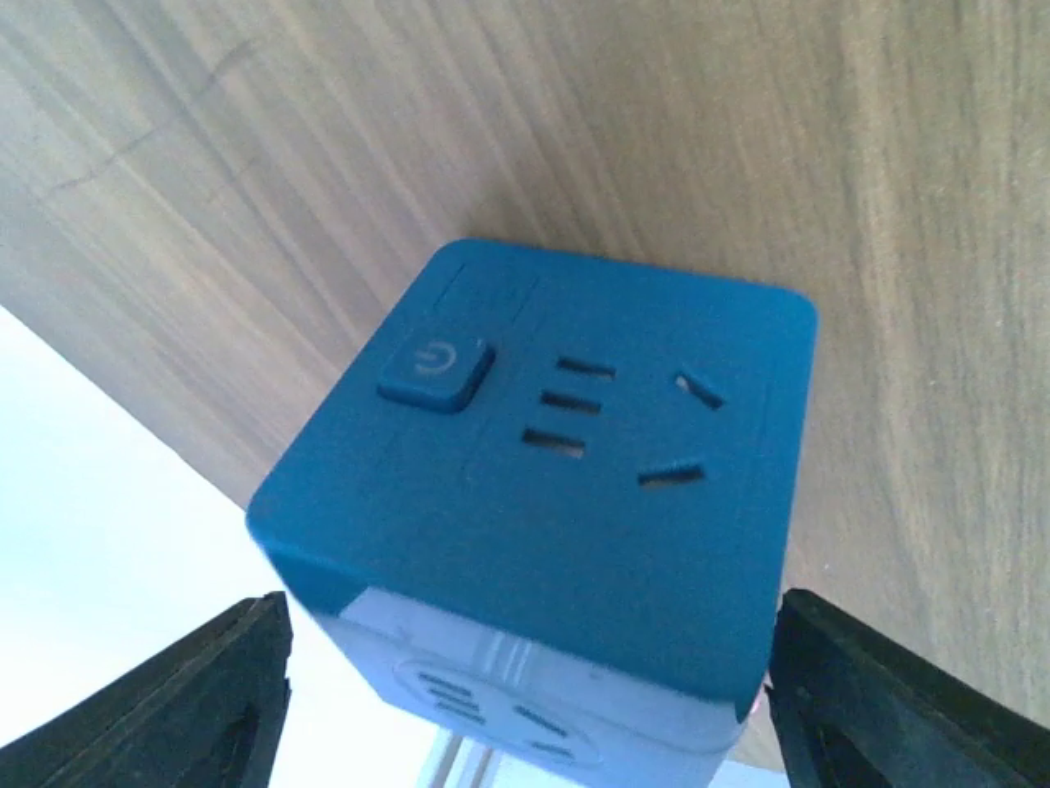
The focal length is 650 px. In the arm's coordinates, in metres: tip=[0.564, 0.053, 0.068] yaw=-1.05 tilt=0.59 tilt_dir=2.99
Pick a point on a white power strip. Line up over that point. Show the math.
White power strip: pixel (607, 729)
Where the gripper would land: (527, 631)
Error right in the picture ≈ 0.014 m
Error up in the picture ≈ 0.016 m, after correcting for the viewing angle (in raw pixels, the point is below the landing spot)
Picture right, in the arm's axes = (cos(yaw), sin(yaw)) = (cos(-1.05), sin(-1.05)) = (0.498, -0.867)
Picture up, in the arm's axes = (-sin(yaw), cos(yaw)) = (0.867, 0.498)
Move = error right × picture right + error up × picture up = 0.014 × (0.498, -0.867) + 0.016 × (0.867, 0.498) = (0.021, -0.004) m
New position = tip + move = (0.564, 0.053) + (0.021, -0.004) = (0.585, 0.049) m
Distance to move = √(0.021² + (-0.004)²) = 0.021 m
Lined up to begin with (within 0.02 m)? 0.021 ≥ 0.02, so no
